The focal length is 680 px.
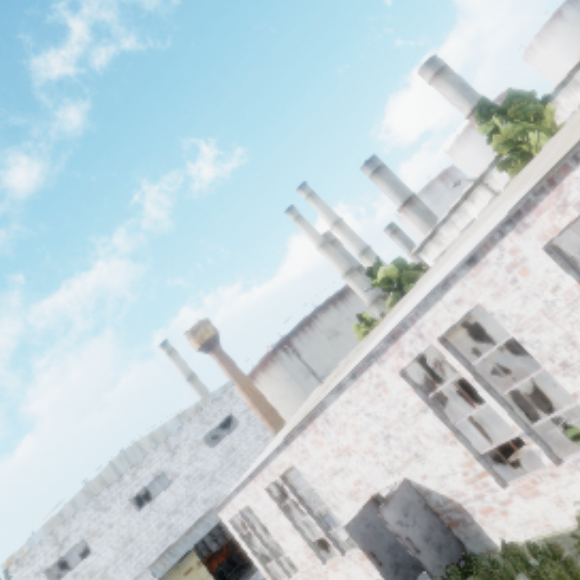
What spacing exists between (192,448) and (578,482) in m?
41.0

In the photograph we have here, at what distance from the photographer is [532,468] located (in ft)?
63.3

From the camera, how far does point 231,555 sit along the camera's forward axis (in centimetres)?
6057

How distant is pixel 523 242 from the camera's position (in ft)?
36.6

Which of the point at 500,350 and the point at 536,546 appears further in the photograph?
the point at 500,350

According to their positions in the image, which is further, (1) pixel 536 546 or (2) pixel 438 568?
(2) pixel 438 568

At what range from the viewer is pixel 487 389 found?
46.0 feet

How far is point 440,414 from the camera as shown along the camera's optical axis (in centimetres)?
1575

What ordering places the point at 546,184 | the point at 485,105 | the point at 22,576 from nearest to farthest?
the point at 546,184
the point at 485,105
the point at 22,576

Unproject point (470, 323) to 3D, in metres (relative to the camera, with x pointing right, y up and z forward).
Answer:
(4.73, -0.69, 18.33)

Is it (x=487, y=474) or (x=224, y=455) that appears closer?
(x=487, y=474)

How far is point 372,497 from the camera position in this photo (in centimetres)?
2022

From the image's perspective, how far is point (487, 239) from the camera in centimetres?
1171

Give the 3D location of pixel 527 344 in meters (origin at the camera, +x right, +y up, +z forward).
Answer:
(4.21, -0.83, 12.44)

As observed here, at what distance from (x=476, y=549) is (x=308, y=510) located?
309 inches

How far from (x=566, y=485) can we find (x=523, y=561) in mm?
1817

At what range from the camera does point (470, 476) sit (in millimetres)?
16073

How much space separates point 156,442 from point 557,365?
4232 centimetres

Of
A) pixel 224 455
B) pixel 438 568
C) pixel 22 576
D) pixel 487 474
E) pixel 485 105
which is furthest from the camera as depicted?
pixel 224 455

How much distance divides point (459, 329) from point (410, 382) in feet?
9.89

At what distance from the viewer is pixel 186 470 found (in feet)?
168

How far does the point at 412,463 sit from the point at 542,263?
26.1 ft

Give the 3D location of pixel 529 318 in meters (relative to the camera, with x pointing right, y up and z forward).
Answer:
(4.14, -0.38, 12.05)
